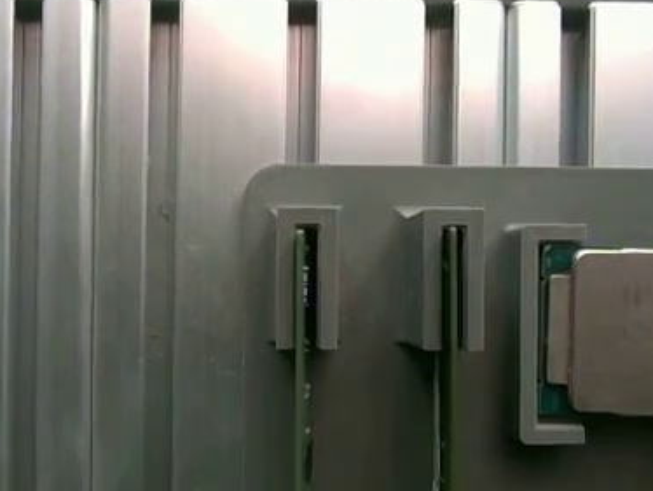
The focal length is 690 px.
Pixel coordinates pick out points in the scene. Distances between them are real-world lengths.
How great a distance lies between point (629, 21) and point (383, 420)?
13.6 cm

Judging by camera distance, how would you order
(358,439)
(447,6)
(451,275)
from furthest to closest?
(447,6) > (358,439) > (451,275)

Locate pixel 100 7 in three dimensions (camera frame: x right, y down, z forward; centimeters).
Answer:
(-6.6, -6.9, 19.9)

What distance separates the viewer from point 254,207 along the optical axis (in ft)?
0.636

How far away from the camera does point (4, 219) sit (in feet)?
0.628

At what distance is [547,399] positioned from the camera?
185 millimetres

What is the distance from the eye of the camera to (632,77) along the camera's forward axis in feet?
0.690

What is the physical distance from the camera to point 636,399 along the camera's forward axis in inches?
7.18

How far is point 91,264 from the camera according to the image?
0.193 m

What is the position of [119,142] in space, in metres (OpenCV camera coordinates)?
(-0.060, -0.030, 0.196)

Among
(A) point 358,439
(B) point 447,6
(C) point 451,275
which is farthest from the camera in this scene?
(B) point 447,6

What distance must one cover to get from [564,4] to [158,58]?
0.121 meters

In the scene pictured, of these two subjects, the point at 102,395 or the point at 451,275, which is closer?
the point at 451,275

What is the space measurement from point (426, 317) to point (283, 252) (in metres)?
0.039

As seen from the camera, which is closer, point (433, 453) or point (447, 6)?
point (433, 453)

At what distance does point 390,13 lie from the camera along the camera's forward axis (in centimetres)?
20.6

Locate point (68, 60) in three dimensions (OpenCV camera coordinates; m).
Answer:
(-0.075, -0.053, 0.197)

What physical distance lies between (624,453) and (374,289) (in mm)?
84

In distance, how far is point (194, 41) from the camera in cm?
20.0

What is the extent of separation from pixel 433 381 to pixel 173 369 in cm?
7.3

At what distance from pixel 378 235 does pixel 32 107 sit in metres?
0.107

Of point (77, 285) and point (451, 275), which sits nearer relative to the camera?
point (451, 275)

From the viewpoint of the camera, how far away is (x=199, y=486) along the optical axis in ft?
0.621
